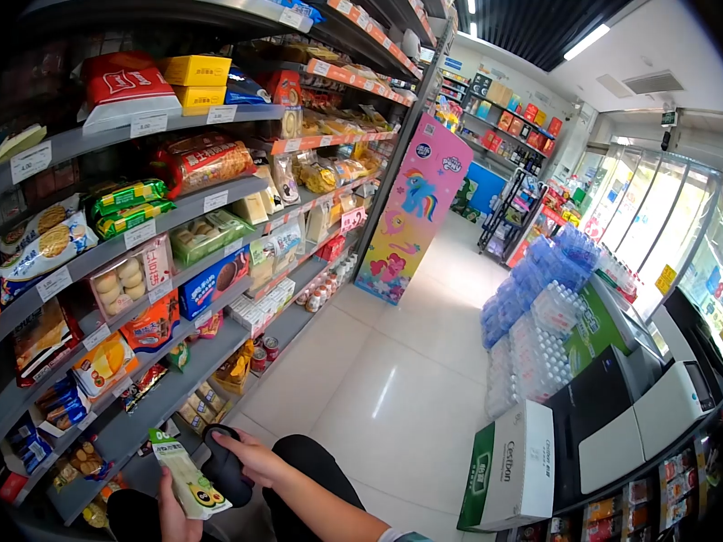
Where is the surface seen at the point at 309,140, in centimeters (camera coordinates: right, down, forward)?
(-12.0, -30.1, 58.2)

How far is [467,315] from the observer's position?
6.597 feet

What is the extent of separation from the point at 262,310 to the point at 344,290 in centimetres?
90.5

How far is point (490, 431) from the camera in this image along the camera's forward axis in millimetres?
1061

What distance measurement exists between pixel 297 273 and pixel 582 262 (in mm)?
1601

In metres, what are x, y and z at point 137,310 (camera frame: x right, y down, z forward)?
(-0.368, 0.065, 0.342)

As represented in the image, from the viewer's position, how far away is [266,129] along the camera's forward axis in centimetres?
49.4

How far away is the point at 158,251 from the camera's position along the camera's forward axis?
0.349 meters

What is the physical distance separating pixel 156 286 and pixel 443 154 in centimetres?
131.1

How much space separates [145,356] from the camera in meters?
0.397

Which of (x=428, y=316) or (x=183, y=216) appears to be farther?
(x=428, y=316)

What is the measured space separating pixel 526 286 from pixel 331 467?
5.248 ft

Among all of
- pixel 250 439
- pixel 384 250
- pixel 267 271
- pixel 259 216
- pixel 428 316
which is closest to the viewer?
pixel 250 439

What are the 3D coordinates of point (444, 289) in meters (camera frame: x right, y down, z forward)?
(0.731, 0.163, 2.372)

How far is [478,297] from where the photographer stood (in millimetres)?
2348

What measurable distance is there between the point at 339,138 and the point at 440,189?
78.4cm

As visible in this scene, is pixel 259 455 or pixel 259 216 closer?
pixel 259 455

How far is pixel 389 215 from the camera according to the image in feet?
4.839

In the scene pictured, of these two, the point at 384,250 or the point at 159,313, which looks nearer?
the point at 159,313

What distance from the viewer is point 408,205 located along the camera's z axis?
1426 mm

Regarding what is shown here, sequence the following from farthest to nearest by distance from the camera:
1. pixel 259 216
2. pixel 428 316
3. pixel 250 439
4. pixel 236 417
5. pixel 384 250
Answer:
pixel 428 316 → pixel 384 250 → pixel 236 417 → pixel 259 216 → pixel 250 439

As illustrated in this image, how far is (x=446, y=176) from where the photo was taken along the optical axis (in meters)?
1.301

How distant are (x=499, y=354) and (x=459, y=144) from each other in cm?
127.9
